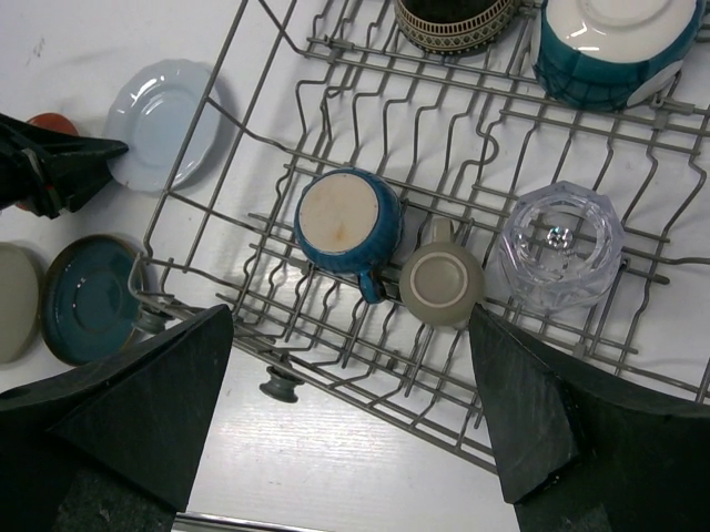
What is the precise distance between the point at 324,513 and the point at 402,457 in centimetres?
8.4

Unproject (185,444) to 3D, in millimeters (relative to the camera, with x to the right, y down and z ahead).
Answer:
(-46, 47, 113)

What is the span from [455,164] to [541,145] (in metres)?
0.072

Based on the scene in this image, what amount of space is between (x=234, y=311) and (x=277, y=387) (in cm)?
13.1

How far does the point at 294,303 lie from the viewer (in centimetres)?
39.9

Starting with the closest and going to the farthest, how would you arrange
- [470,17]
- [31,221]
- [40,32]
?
[470,17] → [31,221] → [40,32]

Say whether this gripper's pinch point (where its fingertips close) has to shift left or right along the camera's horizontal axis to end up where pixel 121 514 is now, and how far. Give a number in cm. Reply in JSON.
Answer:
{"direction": "left", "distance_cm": 4.3}

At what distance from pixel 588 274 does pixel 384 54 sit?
284 mm

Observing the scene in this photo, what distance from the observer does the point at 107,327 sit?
45.3cm

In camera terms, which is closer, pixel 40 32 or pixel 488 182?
pixel 488 182

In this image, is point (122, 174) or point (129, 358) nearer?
point (129, 358)

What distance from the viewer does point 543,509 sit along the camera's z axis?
88 mm

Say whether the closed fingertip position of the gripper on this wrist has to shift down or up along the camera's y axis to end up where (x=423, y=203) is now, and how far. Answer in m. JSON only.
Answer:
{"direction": "up", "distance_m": 0.071}

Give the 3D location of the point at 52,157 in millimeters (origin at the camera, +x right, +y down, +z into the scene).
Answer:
(-293, -100, 406)

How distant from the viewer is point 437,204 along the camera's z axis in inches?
14.89

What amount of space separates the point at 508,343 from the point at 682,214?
30.1cm

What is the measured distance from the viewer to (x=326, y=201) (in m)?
0.329

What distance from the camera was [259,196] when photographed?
0.432m

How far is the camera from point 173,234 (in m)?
0.454

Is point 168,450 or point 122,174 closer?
point 168,450

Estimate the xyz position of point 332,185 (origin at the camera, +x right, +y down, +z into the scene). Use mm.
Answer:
(-24, -59, 330)

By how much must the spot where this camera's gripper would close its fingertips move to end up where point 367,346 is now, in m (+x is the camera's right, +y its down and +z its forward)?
(0.009, 0.051, 0.222)

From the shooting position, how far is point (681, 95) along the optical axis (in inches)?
13.16

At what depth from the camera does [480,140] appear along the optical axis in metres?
0.377

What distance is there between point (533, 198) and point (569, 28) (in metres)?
0.140

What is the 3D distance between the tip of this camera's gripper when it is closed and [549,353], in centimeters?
6.9

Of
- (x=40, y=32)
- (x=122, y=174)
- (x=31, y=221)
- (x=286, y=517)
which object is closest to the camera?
(x=286, y=517)
